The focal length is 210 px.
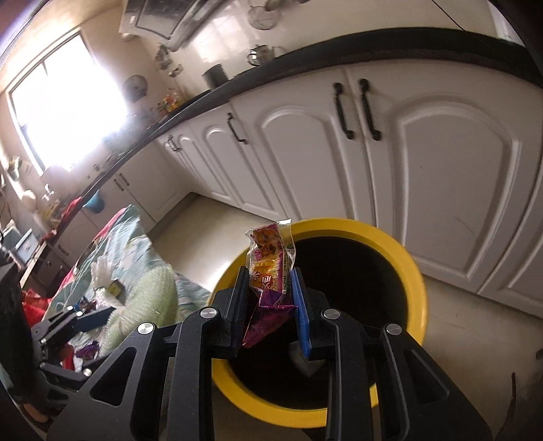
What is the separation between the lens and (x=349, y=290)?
33.9 centimetres

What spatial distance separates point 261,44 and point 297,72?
32.49 inches

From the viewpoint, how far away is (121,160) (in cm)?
128.9

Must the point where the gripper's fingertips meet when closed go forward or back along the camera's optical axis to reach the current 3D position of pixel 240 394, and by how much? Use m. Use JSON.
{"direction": "forward", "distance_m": 0.033}

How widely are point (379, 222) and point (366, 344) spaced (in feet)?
1.762

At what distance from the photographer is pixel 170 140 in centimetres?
116.7

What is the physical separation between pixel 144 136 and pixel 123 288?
1.867 meters

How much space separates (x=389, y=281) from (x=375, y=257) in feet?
0.125

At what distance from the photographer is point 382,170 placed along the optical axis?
0.402m

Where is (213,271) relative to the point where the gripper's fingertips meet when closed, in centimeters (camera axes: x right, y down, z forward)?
(-31.2, 23.3, 97.8)

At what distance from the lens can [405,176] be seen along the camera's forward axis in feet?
1.206

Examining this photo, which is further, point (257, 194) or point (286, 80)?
point (257, 194)

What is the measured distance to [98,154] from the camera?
147.1 cm

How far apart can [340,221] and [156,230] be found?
68.97 inches

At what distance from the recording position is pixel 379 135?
0.342 m

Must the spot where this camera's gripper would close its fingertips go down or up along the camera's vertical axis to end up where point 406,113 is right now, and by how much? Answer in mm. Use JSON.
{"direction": "up", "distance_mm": 229}

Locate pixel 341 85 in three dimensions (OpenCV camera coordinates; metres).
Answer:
(0.136, -0.263, 0.317)

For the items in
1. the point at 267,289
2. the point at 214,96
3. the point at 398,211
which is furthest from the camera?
the point at 214,96

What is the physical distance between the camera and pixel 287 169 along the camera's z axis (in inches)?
25.43

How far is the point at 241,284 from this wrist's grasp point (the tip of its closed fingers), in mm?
32

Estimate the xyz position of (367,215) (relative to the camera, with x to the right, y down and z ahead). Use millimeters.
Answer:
(275, -22, 541)

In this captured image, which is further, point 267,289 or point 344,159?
point 344,159

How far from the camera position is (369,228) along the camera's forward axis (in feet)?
0.829

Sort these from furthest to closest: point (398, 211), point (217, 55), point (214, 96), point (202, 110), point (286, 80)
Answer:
point (217, 55)
point (202, 110)
point (214, 96)
point (398, 211)
point (286, 80)

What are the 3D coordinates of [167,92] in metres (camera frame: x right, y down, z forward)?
(-1.091, -1.390, 1.708)

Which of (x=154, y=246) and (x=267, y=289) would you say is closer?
(x=267, y=289)

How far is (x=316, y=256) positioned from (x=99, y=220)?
170.2 centimetres
